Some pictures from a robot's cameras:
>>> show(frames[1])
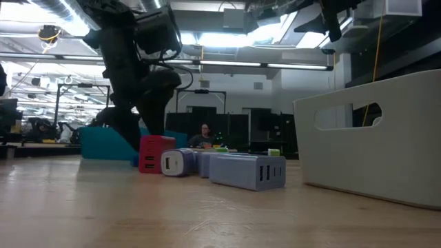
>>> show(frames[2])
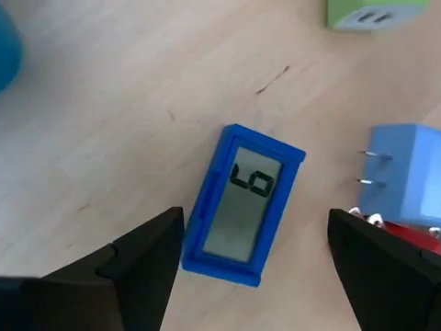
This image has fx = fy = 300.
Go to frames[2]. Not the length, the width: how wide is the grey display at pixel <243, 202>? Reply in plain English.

Something like 3.8 centimetres.

